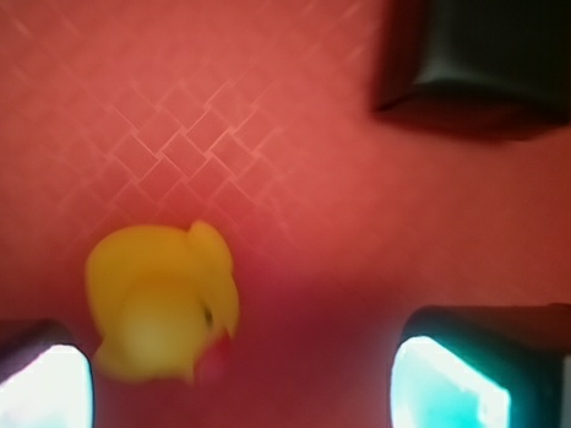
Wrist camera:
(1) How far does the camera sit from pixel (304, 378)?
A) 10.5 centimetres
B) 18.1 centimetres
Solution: A)
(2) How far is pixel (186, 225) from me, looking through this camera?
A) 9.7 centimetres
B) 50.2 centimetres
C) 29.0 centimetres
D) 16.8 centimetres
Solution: A)
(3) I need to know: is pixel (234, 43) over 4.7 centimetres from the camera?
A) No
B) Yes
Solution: B)
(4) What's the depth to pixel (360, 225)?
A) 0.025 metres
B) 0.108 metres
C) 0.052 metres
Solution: B)
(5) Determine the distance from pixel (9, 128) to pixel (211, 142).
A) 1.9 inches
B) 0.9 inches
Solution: A)
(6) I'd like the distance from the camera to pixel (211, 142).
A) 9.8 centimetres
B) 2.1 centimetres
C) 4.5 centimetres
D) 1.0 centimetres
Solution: A)
